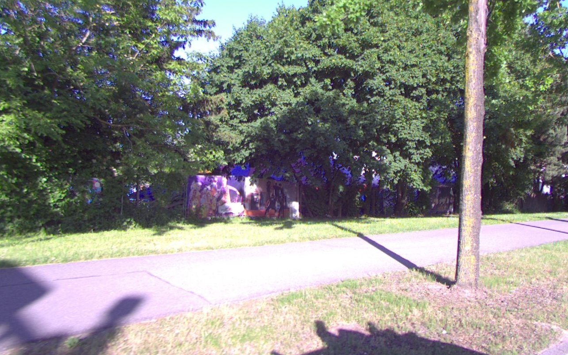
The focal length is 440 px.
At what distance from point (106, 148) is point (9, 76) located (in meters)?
4.08

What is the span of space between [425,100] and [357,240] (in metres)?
12.8

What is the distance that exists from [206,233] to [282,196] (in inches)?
434

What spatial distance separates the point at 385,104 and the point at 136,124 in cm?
1253

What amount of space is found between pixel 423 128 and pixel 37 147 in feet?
48.5

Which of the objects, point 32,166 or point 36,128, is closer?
point 36,128

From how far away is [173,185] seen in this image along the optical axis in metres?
16.6

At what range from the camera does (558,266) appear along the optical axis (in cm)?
812

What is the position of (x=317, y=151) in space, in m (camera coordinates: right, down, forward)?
(1.36, -1.02, 17.97)

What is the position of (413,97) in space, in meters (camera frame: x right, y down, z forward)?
(6.08, -3.60, 21.15)

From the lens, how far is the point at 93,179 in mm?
13844

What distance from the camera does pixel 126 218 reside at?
1415cm

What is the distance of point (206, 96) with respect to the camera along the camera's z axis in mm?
15293

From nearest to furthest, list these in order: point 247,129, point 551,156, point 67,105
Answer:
point 67,105
point 247,129
point 551,156

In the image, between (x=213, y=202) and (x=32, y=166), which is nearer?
(x=32, y=166)

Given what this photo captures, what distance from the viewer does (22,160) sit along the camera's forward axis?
11.9 metres

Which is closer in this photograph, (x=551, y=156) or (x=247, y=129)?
(x=247, y=129)

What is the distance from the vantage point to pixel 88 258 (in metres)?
6.85

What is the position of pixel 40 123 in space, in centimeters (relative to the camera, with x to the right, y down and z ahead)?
(-638, -137, 1128)

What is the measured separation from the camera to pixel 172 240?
9.33m

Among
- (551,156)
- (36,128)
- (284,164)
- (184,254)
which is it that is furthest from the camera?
(551,156)

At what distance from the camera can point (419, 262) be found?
8.04 meters

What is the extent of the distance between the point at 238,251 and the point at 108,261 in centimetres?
235
